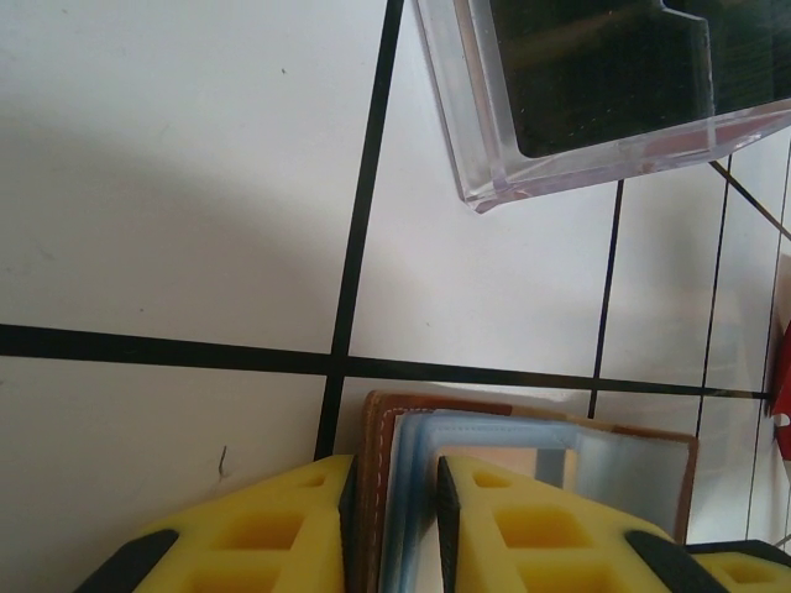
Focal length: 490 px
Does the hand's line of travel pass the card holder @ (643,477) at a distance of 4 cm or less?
no

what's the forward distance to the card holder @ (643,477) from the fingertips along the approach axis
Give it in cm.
4.6

